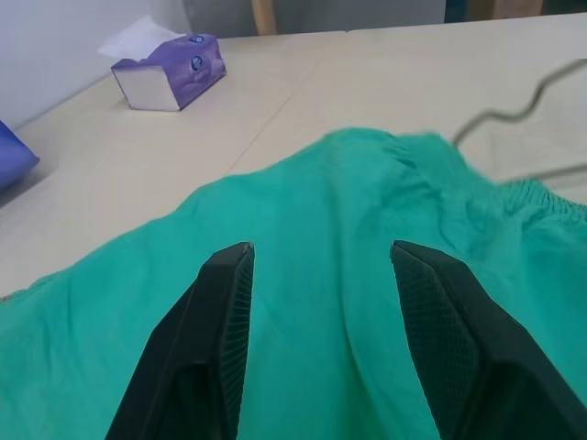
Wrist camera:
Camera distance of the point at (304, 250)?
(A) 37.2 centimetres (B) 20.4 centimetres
B

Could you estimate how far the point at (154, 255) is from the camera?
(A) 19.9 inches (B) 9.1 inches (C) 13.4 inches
B

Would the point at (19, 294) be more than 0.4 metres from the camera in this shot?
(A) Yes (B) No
B

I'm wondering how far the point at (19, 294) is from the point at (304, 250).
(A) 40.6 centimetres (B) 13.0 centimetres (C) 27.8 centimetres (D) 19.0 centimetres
D

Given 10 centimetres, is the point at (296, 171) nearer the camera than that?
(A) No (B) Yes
A

